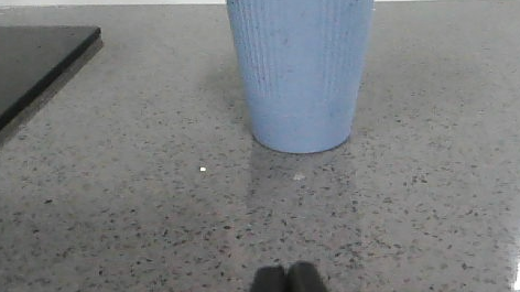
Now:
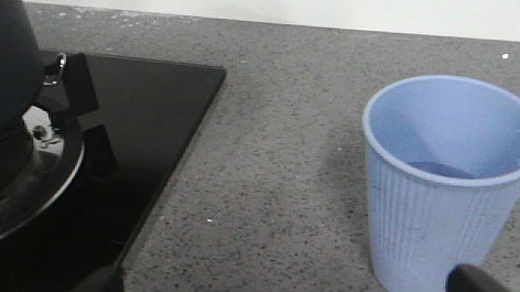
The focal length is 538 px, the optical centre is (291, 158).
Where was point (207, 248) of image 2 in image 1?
[73, 141]
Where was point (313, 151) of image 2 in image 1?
[192, 73]
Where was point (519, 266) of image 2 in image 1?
[398, 121]
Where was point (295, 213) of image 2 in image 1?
[173, 110]
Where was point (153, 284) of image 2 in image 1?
[6, 171]
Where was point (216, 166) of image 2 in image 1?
[87, 90]
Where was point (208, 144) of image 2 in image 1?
[79, 77]
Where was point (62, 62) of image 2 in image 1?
out of view
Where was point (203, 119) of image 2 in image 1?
[74, 63]
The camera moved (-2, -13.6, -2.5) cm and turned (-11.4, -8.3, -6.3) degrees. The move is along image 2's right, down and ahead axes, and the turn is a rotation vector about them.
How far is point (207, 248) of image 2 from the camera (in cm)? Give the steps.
Match in image 1: (73, 141)
Lens distortion: small
With the camera's turn undone = (73, 141) rotated by (11.4, 8.3, 6.3) degrees = (163, 16)
Disparity in y = 16 - 248 = -232 px
Pixels from centre = 16 - 158 = -142 px
Depth = (focal length * move down - pixels from centre * move ahead) / disparity = (538 * (-13.6) - (-142) * (-2.5)) / (-232) = (-7316.8 - 355) / (-232) = -7671.8 / (-232) = 33.1 cm
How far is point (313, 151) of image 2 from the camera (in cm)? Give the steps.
Match in image 1: (192, 73)
Lens distortion: small
With the camera's turn undone = (192, 73) rotated by (11.4, 8.3, 6.3) degrees = (284, -46)
Disparity in y = -46 - 151 = -197 px
Pixels from centre = -46 - 158 = -204 px
Depth = (focal length * move down - pixels from centre * move ahead) / disparity = (538 * (-13.6) - (-204) * (-2.5)) / (-197) = (-7316.8 - 510) / (-197) = -7826.8 / (-197) = 39.7 cm
